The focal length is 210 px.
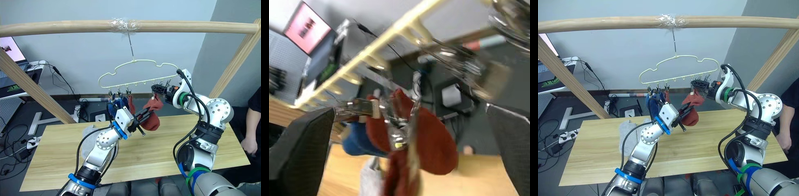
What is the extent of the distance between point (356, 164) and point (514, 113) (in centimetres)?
51.5

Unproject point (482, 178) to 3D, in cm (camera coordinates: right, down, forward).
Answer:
(12.2, 11.8, 31.8)

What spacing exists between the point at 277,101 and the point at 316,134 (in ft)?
1.64

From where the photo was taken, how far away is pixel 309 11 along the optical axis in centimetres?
119.7

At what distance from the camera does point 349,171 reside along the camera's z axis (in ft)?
1.83

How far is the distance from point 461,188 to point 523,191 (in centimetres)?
28.4

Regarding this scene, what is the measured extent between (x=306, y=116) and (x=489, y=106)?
0.271 ft

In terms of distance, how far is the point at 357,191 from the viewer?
507mm

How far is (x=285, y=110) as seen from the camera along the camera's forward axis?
0.51 metres

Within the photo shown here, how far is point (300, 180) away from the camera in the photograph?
68mm

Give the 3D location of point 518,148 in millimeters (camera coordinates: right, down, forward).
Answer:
(45, 19, 82)

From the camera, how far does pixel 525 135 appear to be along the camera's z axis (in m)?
0.08

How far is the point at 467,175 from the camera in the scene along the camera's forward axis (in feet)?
1.10

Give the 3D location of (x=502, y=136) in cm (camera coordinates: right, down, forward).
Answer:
(4.4, 1.6, 9.2)

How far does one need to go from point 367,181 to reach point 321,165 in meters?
0.43

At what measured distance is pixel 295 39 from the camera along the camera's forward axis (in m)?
1.37

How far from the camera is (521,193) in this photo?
0.08 meters
